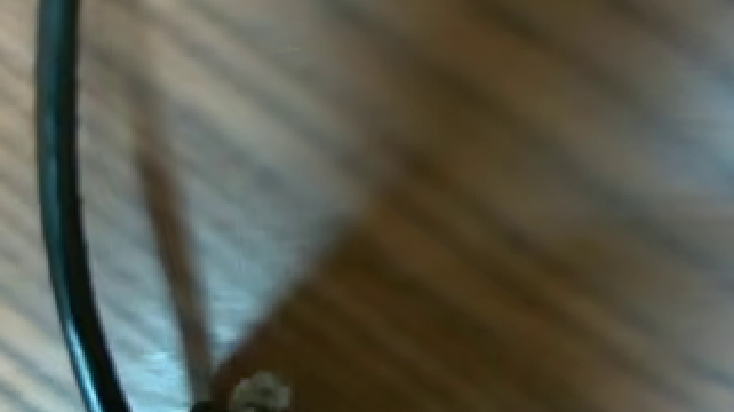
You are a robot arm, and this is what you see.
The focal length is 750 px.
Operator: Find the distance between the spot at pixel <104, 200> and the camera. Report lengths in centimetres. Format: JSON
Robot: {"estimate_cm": 9.2}
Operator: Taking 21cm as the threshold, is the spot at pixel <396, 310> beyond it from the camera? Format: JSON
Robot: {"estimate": false}
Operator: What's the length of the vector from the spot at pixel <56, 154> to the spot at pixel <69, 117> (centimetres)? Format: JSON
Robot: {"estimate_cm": 0.5}
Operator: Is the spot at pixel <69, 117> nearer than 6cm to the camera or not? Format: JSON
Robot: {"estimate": false}
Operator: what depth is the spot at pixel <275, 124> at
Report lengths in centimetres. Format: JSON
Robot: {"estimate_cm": 8.6}
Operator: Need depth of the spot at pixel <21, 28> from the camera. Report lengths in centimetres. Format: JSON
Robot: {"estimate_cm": 8.7}
